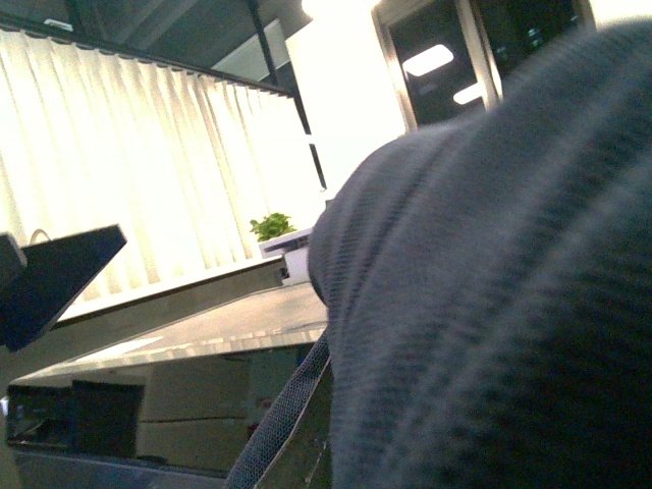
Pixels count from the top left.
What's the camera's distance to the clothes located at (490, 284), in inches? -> Around 2.3 in.
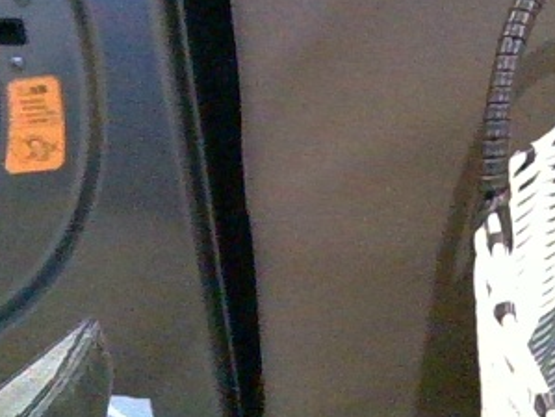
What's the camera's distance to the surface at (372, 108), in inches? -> Around 12.7 in.
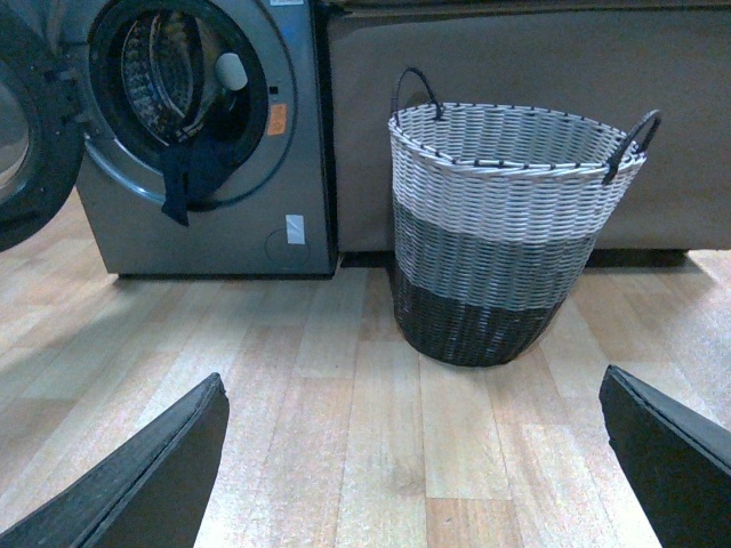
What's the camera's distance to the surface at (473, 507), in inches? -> Around 25.6 in.
